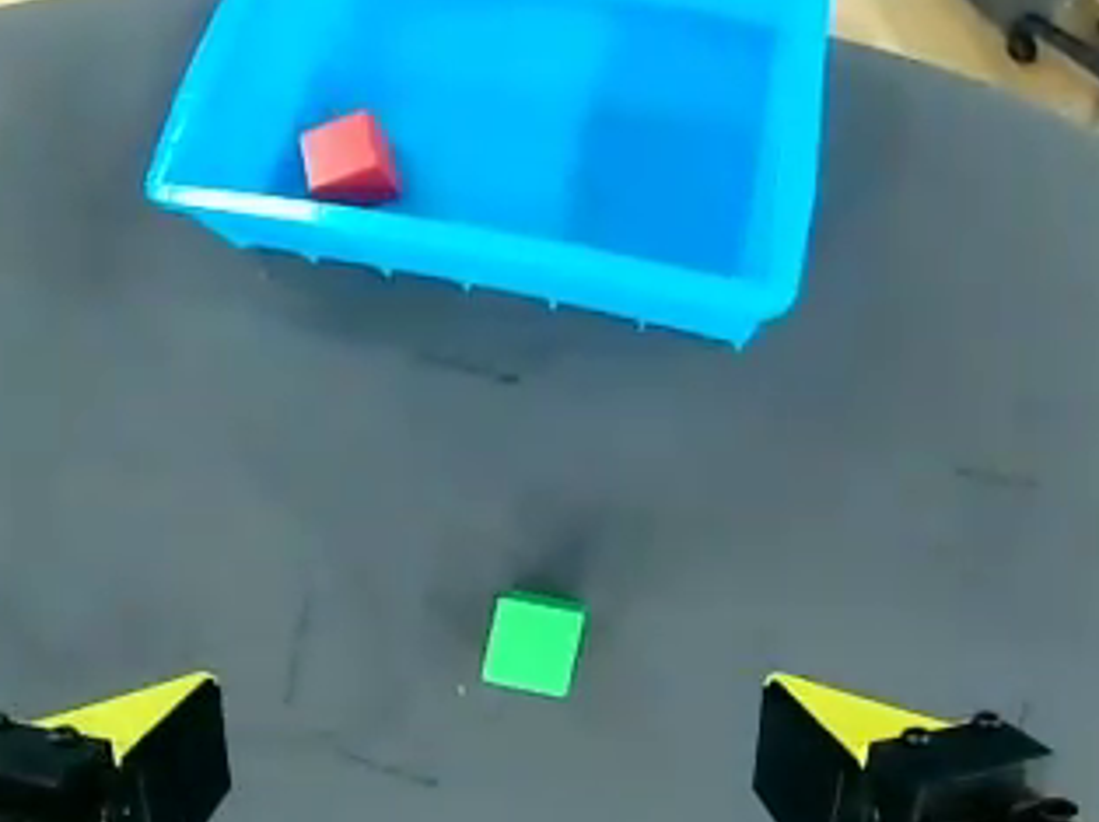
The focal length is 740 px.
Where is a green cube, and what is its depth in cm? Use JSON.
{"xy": [533, 641], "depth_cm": 23.7}
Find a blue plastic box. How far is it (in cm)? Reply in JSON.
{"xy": [498, 257], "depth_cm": 21.3}
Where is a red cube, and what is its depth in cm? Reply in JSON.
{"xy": [348, 152], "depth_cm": 26.5}
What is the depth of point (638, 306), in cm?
25.0
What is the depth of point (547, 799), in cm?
25.6
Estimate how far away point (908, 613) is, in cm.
24.6
